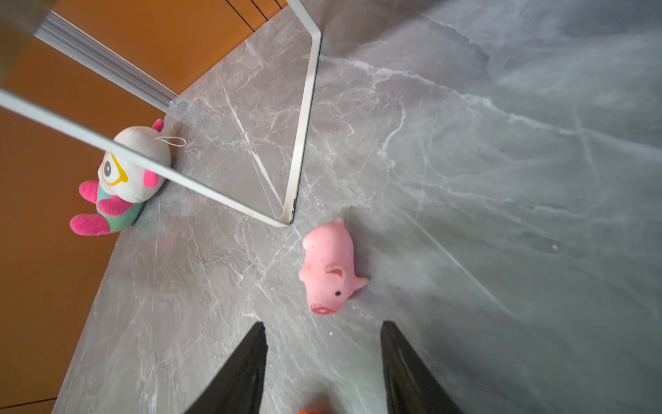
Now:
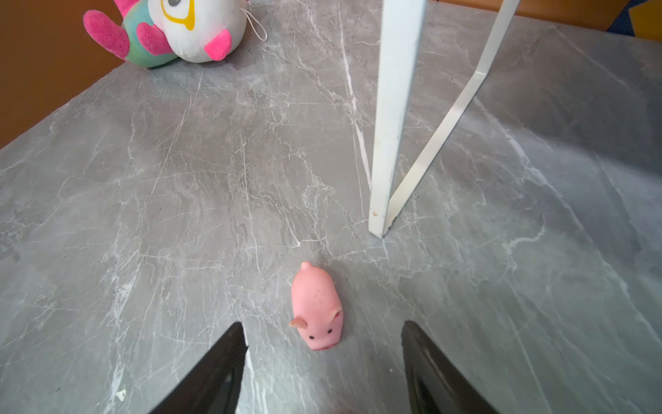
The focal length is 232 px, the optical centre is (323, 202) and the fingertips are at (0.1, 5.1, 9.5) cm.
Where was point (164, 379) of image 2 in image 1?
out of view
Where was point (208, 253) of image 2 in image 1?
[191, 332]
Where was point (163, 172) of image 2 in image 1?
[154, 292]
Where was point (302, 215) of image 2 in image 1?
[238, 252]
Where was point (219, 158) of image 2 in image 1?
[181, 253]
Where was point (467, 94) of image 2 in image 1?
[312, 59]
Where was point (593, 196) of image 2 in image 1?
[431, 48]
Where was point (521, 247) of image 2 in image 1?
[392, 143]
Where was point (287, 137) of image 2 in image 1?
[215, 201]
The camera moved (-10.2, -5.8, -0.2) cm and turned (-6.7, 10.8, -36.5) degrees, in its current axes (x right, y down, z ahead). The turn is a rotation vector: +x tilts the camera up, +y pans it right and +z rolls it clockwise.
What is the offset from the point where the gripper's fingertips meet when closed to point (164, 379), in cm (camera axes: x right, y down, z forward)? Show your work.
Match in image 1: out of view, so can't triangulate
Estimated depth ≈ 16.0 cm
Right of the camera ≈ -11.0 cm
Down from the camera ≈ 11.4 cm
From the fingertips = (right, down, depth) − fingertips = (-11.0, 11.4, 16.0) − (0.1, 5.1, 9.5) = (-11.1, 6.3, 6.5) cm
Would closing now pinch that exact spot? no
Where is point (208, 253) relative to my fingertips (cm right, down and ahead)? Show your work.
Match in image 1: (191, 332)
Lens distortion: small
Corrected for the turn = (191, 332) rotated by (6.7, -10.8, 36.5) degrees = (81, 189)
Disparity in x = 81 − 208 = -127 px
Pixels from centre = 81 − 323 = -242 px
Depth = (focal length × move right − pixels from centre × move ahead) / disparity = (232 × (-10.2) − (-242) × (-0.2)) / (-127) = (-2366.4 − 48.4) / (-127) = -2414.8 / (-127) = 19.0 cm
Right of the camera ≈ -9.5 cm
Down from the camera ≈ 3.9 cm
From the fingertips = (right, down, depth) − fingertips = (-9.5, 3.9, 19.0) − (0.1, 5.1, 9.5) = (-9.6, -1.2, 9.5) cm
Would closing now pinch that exact spot? no
